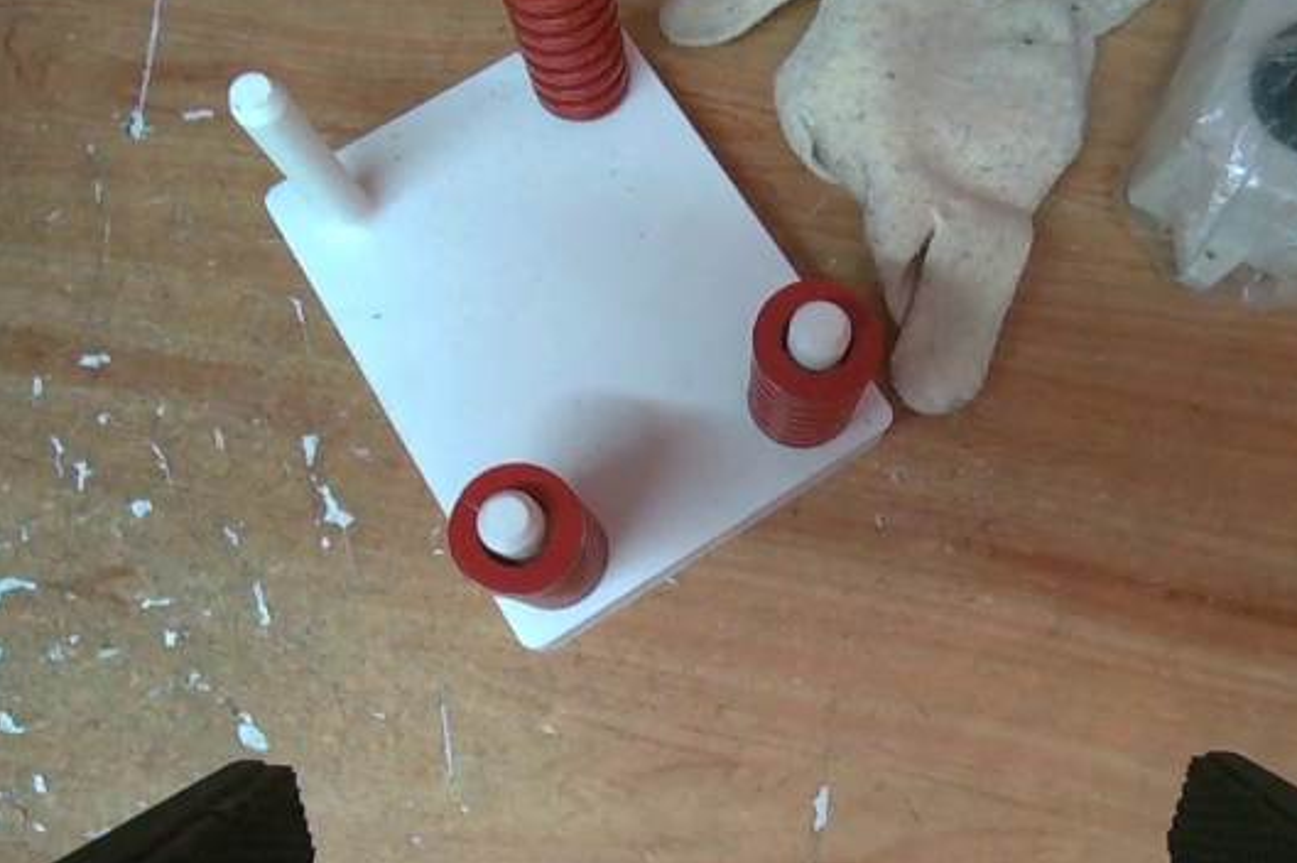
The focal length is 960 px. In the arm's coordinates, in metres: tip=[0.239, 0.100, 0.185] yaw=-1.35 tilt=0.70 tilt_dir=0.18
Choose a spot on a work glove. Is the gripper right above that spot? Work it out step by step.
Work glove: at (930, 91)
Spot straight below the gripper: (730, 735)
Error right in the image ≈ 0.059 m
Error up in the image ≈ 0.179 m
Image right, in the arm's axes = (cos(yaw), sin(yaw)) = (cos(-1.35), sin(-1.35)) = (0.219, -0.976)
Image up, in the arm's axes = (-sin(yaw), cos(yaw)) = (0.976, 0.219)
Move = error right × image right + error up × image up = 0.059 × (0.219, -0.976) + 0.179 × (0.976, 0.219) = (0.188, -0.018) m
Target = tip + move = (0.239, 0.100) + (0.188, -0.018) = (0.427, 0.082) m
Length of the move = √(0.188² + (-0.018)²) = 0.189 m
Lined up (within 0.02 m)? 0.189 ≥ 0.02, so no
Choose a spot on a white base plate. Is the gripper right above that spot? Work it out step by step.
White base plate: at (550, 288)
Spot straight below the gripper: (730, 735)
Error right in the image ≈ -0.051 m
Error up in the image ≈ 0.124 m
Image right, in the arm's axes = (cos(yaw), sin(yaw)) = (cos(-1.35), sin(-1.35)) = (0.219, -0.976)
Image up, in the arm's axes = (-sin(yaw), cos(yaw)) = (0.976, 0.219)
Move = error right × image right + error up × image up = -0.051 × (0.219, -0.976) + 0.124 × (0.976, 0.219) = (0.110, 0.077) m
Target = tip + move = (0.239, 0.100) + (0.110, 0.077) = (0.349, 0.177) m
Length of the move = √(0.110² + 0.077²) = 0.134 m
Lined up (within 0.02 m)? 0.134 ≥ 0.02, so no
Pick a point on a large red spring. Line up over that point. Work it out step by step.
Large red spring: at (567, 23)
Spot straight below the gripper: (730, 735)
Error right in the image ≈ -0.041 m
Error up in the image ≈ 0.178 m
Image right, in the arm's axes = (cos(yaw), sin(yaw)) = (cos(-1.35), sin(-1.35)) = (0.219, -0.976)
Image up, in the arm's axes = (-sin(yaw), cos(yaw)) = (0.976, 0.219)
Move = error right × image right + error up × image up = -0.041 × (0.219, -0.976) + 0.178 × (0.976, 0.219) = (0.165, 0.079) m
Target = tip + move = (0.239, 0.100) + (0.165, 0.079) = (0.404, 0.179) m
Length of the move = √(0.165² + 0.079²) = 0.183 m
Lined up to begin with (within 0.02 m)? 0.183 ≥ 0.02, so no
